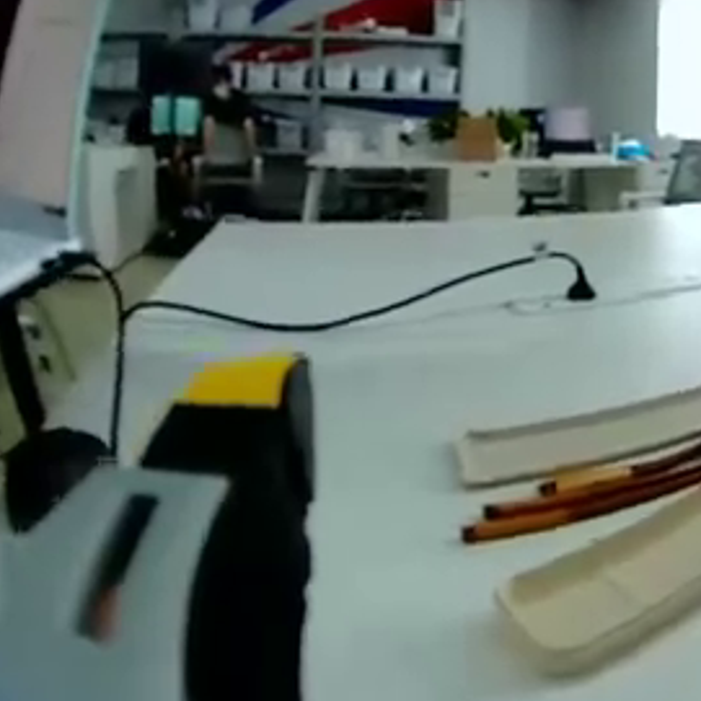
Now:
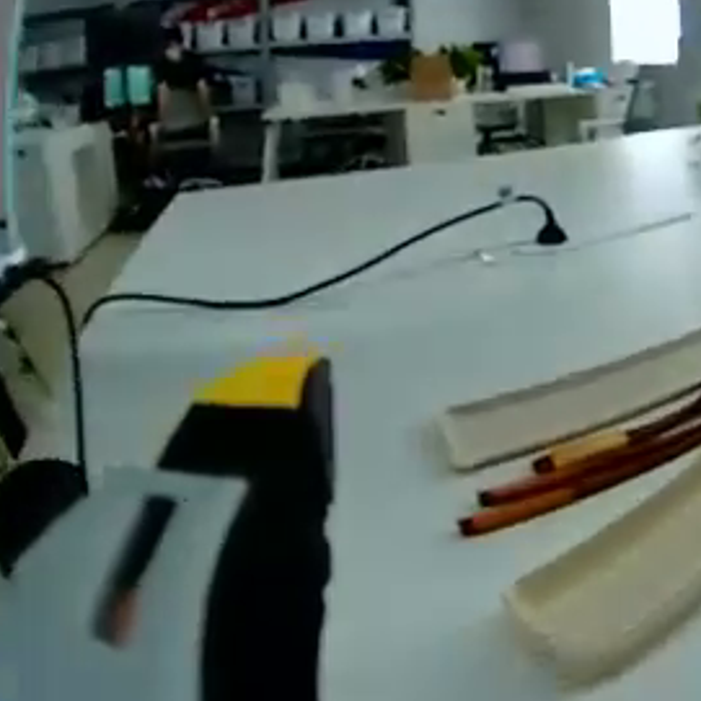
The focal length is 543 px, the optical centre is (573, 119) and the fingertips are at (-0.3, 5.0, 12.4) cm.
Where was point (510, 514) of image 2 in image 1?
[510, 527]
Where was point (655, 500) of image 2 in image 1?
[649, 522]
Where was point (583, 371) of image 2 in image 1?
[598, 411]
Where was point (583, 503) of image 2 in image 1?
[581, 523]
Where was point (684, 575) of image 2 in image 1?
[668, 589]
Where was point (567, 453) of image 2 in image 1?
[571, 480]
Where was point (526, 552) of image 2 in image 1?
[522, 560]
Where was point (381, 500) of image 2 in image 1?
[388, 506]
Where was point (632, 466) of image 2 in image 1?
[631, 495]
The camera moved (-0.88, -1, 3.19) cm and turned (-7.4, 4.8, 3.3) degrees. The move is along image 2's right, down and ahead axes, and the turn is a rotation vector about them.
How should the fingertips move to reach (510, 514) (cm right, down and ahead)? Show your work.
Same point in image 1: (510, 527)
Lens distortion: too large to triangulate
Depth by eye ≈ 21.0 cm
Right of the camera ≈ -3.0 cm
Down from the camera ≈ 19.1 cm
From the fingertips = (right, down, depth) − fingertips = (-3.0, 19.1, 21.0) − (-0.3, 5.0, 12.4) = (-2.7, 14.1, 8.6) cm
Between the fingers? no
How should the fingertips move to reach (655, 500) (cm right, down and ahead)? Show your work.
Same point in image 1: (649, 522)
Lens distortion: too large to triangulate
Depth by eye ≈ 20.4 cm
Right of the camera ≈ 3.8 cm
Down from the camera ≈ 17.7 cm
From the fingertips = (right, down, depth) − fingertips = (3.8, 17.7, 20.4) − (-0.3, 5.0, 12.4) = (4.1, 12.7, 8.0) cm
Between the fingers? no
